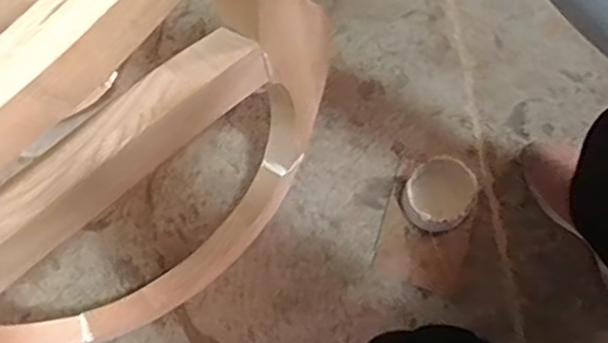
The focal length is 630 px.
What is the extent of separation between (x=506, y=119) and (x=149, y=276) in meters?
0.521

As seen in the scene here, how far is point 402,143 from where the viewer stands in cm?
85.6

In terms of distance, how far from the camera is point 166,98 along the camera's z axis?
1.233 feet

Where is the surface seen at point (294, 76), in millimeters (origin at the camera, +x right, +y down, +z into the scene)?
(-8, -82, 546)

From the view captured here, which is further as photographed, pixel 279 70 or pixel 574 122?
pixel 574 122

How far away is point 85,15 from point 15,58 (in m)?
0.030

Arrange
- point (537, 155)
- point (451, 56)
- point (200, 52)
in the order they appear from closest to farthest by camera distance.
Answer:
point (200, 52) < point (537, 155) < point (451, 56)

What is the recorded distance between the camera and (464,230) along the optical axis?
81.7 centimetres

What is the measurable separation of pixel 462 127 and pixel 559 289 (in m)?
0.244

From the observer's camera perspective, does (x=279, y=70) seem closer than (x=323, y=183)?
Yes

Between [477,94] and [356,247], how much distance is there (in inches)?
10.98

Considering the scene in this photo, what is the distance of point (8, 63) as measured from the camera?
232 millimetres

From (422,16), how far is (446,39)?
0.166ft

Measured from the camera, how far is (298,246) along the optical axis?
811 mm

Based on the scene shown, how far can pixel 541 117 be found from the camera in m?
0.878

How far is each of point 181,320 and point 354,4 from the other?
0.504 metres

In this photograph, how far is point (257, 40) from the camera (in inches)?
16.44

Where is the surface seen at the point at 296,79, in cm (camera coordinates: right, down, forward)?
(-0.6, -8.1, 55.5)

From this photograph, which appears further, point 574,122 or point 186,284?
point 574,122

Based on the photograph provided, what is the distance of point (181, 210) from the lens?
0.828 metres

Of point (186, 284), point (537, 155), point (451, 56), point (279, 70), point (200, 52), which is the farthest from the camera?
point (451, 56)

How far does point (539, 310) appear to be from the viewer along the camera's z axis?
792 mm

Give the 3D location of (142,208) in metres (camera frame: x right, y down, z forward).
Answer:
(-0.213, 0.049, 0.832)
